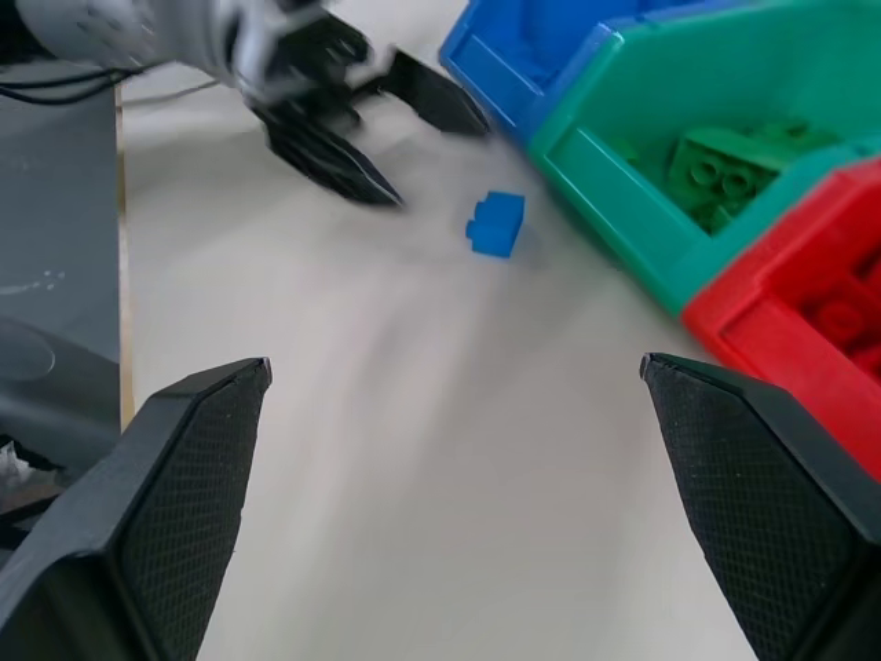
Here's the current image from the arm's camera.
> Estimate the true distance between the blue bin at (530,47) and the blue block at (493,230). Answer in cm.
16.5 cm
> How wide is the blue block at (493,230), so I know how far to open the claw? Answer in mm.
22 mm
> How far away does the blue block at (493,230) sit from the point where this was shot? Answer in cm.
25.3 cm
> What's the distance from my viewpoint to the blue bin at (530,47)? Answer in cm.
34.4 cm
